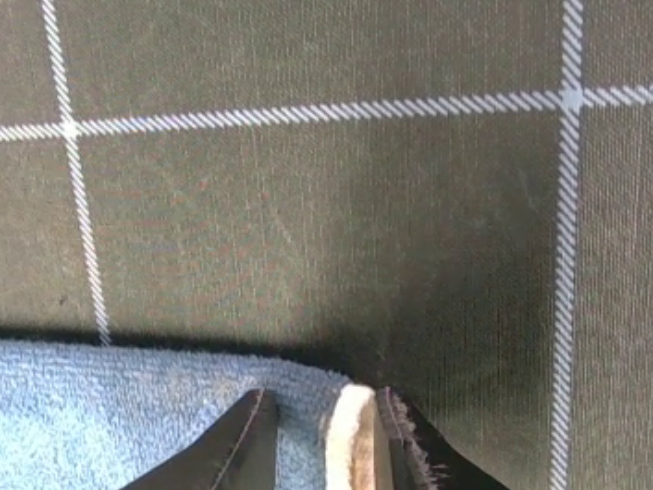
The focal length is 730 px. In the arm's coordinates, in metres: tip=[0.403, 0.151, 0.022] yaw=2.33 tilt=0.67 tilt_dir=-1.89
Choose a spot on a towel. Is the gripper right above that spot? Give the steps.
Towel: pixel (23, 428)
Going straight down, the gripper lands at: (322, 411)
Offset right in the image ≈ -0.082 m
Offset up in the image ≈ -0.018 m
Image right, in the arm's axes = (cos(yaw), sin(yaw)) = (cos(2.33), sin(2.33)) = (-0.688, 0.725)
Image up, in the arm's axes = (-sin(yaw), cos(yaw)) = (-0.725, -0.688)
Move = offset right · image right + offset up · image up = -0.082 · (-0.688, 0.725) + (-0.018) · (-0.725, -0.688) = (0.069, -0.047) m
Target = tip + move = (0.403, 0.151) + (0.069, -0.047) = (0.472, 0.104) m
Distance to move = √(0.069² + (-0.047)²) = 0.083 m
Lined up (within 0.02 m)? 0.083 ≥ 0.02, so no
